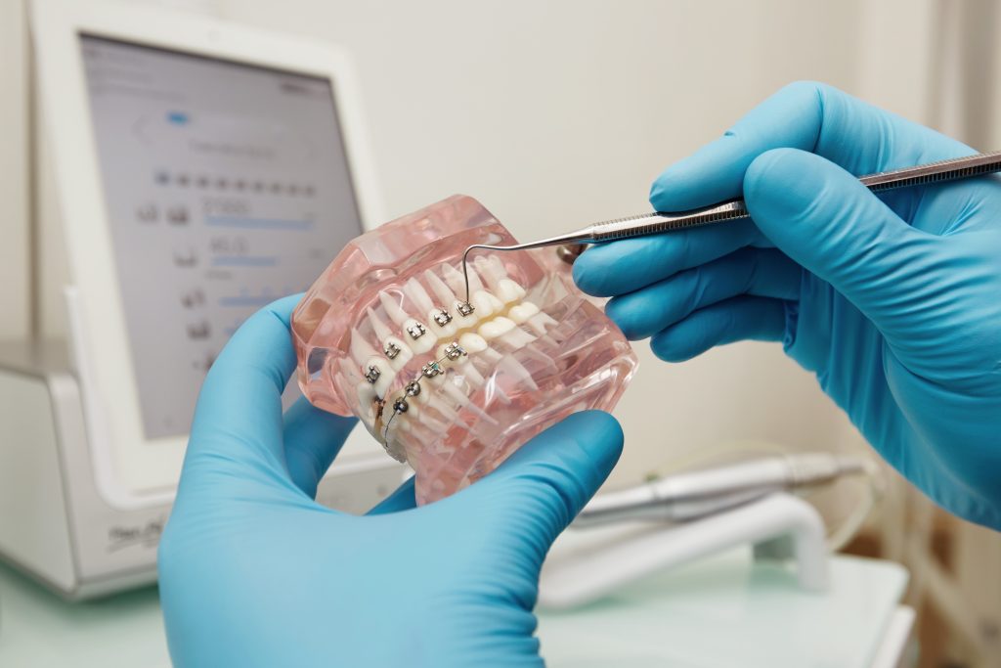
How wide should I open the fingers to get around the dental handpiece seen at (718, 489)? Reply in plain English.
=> Best guess: 1.8 centimeters.
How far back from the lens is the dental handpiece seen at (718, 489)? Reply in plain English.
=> Maybe 44.9 centimeters.
